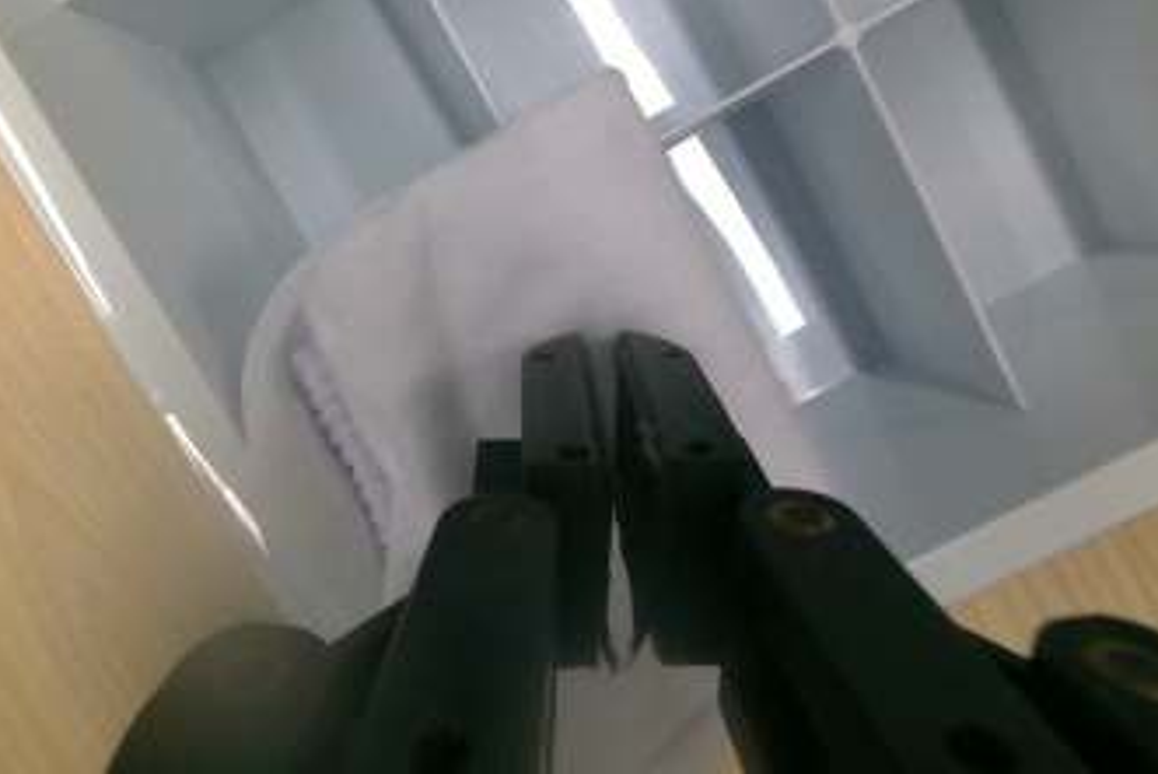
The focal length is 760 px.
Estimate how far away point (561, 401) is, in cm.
8.8
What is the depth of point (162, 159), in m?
0.138
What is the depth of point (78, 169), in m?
0.110
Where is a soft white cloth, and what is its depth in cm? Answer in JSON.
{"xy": [544, 239], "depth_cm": 11.0}
